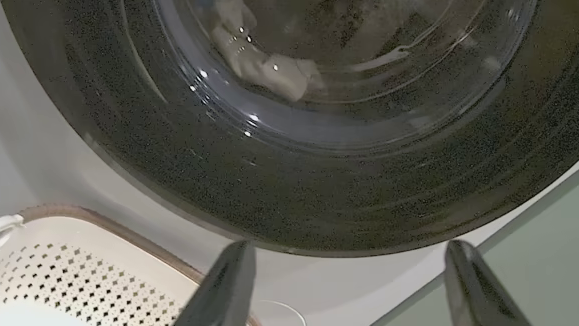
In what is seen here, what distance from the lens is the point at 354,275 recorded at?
0.564 metres

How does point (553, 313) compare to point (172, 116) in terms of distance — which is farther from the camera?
point (553, 313)

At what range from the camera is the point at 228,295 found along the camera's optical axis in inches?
3.49

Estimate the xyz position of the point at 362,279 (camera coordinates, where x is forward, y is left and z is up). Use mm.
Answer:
(566, -85, -138)

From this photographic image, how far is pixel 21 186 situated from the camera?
52.9cm

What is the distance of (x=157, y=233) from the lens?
0.547 metres

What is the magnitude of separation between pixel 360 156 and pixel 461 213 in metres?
0.105

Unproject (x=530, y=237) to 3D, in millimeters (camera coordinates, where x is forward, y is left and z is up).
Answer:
(505, -262, -82)

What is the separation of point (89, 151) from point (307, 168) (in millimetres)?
211

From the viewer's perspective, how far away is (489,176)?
1.346ft

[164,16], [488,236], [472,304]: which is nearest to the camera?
[472,304]

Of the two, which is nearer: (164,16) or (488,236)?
(164,16)

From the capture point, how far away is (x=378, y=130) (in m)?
0.447

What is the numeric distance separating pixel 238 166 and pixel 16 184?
0.244m

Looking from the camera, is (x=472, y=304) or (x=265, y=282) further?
(x=265, y=282)

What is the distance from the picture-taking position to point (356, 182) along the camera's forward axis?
0.447 m

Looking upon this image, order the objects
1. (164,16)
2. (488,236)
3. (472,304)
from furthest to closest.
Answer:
(488,236) → (164,16) → (472,304)

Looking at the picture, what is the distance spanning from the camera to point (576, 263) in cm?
52.6

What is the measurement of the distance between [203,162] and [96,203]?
157 millimetres

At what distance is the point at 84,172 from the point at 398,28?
0.334m

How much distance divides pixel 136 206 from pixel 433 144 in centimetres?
30.9

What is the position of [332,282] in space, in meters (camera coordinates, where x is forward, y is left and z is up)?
(0.574, -0.050, -0.143)

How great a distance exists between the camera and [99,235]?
52.9 cm
